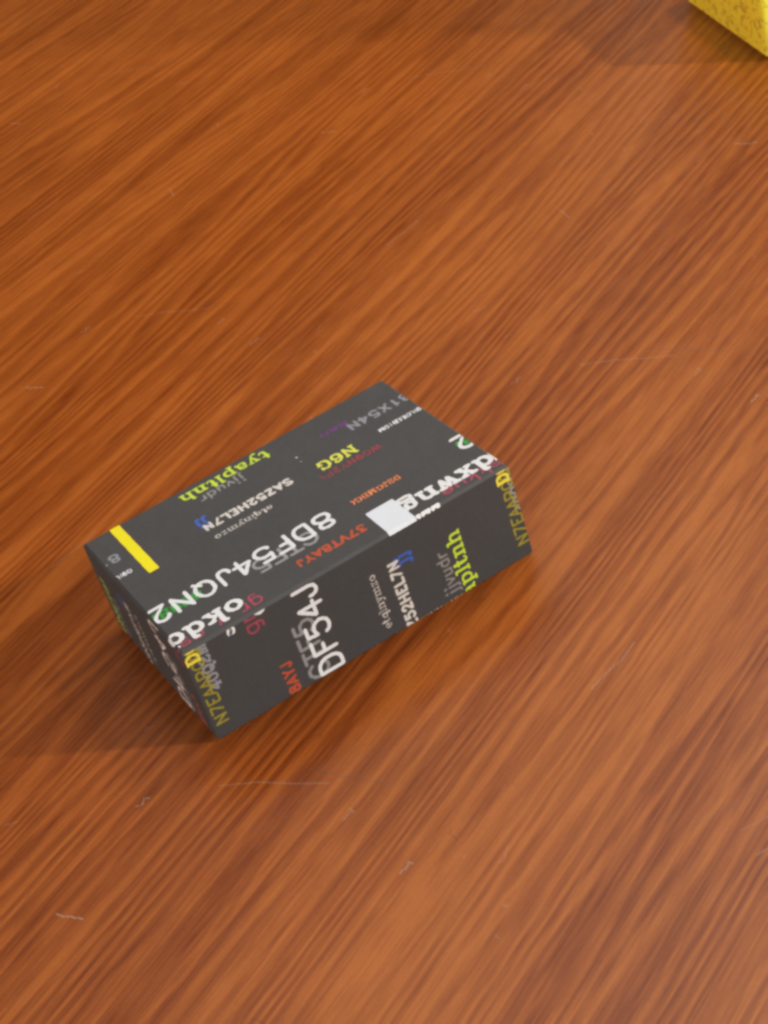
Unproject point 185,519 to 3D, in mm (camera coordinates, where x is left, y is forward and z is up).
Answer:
(57, 535, -2)

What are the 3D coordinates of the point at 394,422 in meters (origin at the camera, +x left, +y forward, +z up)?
(-0.003, 0.546, 0.026)

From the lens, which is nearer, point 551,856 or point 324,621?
point 551,856

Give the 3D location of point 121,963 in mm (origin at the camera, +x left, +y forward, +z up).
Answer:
(62, 445, -107)

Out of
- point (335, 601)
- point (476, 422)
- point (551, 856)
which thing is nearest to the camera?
point (551, 856)

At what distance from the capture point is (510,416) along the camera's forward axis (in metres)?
0.591

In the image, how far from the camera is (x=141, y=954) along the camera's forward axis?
1.462 ft

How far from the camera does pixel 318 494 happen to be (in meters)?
0.526

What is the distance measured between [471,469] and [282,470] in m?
0.059

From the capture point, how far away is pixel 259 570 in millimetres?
504

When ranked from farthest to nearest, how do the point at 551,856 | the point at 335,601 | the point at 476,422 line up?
the point at 476,422
the point at 335,601
the point at 551,856

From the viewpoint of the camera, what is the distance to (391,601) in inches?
20.14

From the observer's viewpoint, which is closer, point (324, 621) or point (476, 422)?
point (324, 621)

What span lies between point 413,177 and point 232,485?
0.251 m

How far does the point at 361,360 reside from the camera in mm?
645

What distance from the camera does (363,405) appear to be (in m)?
0.559

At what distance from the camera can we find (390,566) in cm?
50.6

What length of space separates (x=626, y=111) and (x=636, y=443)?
0.234m

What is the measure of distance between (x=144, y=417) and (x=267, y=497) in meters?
0.135

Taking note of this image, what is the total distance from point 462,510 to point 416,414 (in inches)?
1.83

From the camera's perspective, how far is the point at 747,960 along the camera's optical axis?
39.6 cm
